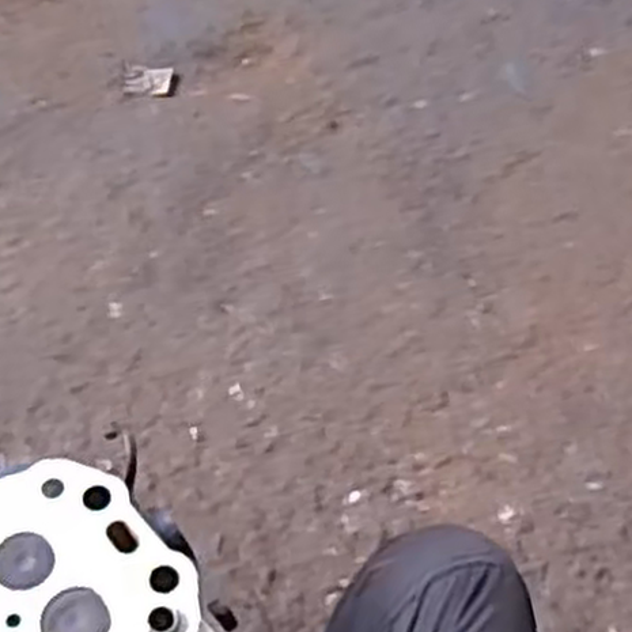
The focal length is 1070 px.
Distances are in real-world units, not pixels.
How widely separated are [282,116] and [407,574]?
0.972m

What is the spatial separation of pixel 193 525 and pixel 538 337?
0.472m

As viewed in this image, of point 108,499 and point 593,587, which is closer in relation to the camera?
point 108,499

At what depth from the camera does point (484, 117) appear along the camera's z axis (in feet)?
5.014

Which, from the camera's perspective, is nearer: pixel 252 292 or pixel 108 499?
pixel 108 499

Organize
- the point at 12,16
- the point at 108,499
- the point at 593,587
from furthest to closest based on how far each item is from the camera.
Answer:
the point at 12,16 → the point at 593,587 → the point at 108,499

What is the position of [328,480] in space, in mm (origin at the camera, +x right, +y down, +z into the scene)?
(13, 176, 1153)

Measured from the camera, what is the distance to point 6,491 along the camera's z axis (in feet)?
1.823

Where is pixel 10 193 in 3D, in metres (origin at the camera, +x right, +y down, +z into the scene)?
(-0.401, -0.161, 1.405)

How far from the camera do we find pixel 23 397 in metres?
1.205

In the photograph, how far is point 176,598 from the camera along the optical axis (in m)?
0.522

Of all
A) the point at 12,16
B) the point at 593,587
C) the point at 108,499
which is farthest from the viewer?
the point at 12,16

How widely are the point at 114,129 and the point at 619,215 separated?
0.702 metres

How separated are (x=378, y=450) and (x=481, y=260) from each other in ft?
1.065

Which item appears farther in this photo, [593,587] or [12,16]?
[12,16]

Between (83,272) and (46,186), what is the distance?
0.183 metres

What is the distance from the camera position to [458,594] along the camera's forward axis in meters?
0.625

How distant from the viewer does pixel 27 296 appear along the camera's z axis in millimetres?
1279

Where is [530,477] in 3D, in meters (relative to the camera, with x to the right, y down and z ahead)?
(0.238, 0.179, 1.191)

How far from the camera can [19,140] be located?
1.472m

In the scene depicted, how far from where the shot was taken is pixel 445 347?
129.1 cm

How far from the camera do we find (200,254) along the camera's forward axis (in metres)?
1.331

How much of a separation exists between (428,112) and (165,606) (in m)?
1.117
